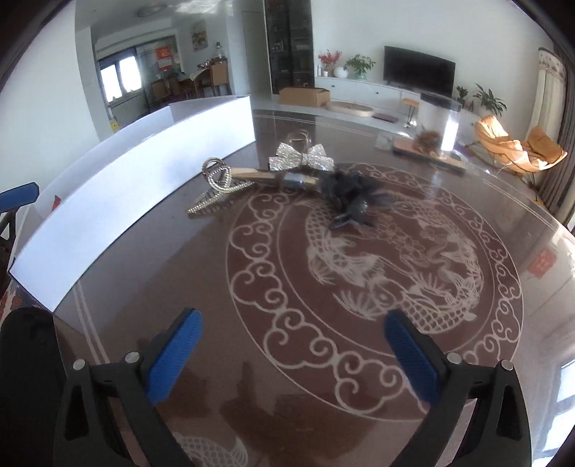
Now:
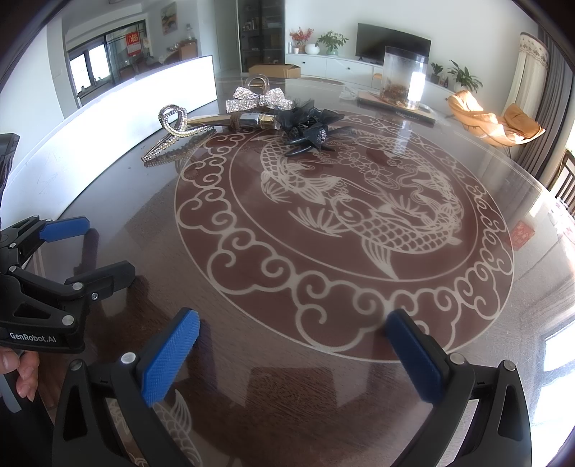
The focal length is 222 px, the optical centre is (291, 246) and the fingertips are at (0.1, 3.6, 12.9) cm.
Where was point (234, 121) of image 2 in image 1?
[278, 182]
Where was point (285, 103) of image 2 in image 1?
[327, 163]
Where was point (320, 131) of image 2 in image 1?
[361, 204]
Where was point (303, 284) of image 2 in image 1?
[342, 362]
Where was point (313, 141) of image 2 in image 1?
[355, 216]
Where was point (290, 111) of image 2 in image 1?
[334, 176]
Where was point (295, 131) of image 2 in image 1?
[339, 203]
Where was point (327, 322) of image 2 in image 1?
[358, 392]
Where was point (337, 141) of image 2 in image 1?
[376, 210]
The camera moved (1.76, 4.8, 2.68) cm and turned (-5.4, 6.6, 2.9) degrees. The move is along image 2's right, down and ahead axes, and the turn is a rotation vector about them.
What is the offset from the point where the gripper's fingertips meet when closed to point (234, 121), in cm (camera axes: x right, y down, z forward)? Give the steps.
In image 1: (278, 182)
Lens distortion: too large to triangulate
Estimated depth ≈ 23.6 cm
Right of the camera ≈ -7.0 cm
Down from the camera ≈ -15.4 cm
Offset = (right, down, depth) - fingertips = (-7.0, -15.4, 23.6) - (0.1, 3.6, 12.9) = (-7.1, -19.0, 10.7) cm
Between the fingers? no
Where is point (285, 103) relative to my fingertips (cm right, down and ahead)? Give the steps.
In image 1: (327, 163)
Lens distortion: too large to triangulate
Estimated depth ≈ 25.3 cm
Right of the camera ≈ -0.7 cm
Down from the camera ≈ -19.2 cm
Offset = (right, down, depth) - fingertips = (-0.7, -19.2, 25.3) - (0.1, 3.6, 12.9) = (-0.8, -22.8, 12.4) cm
Between the fingers? no
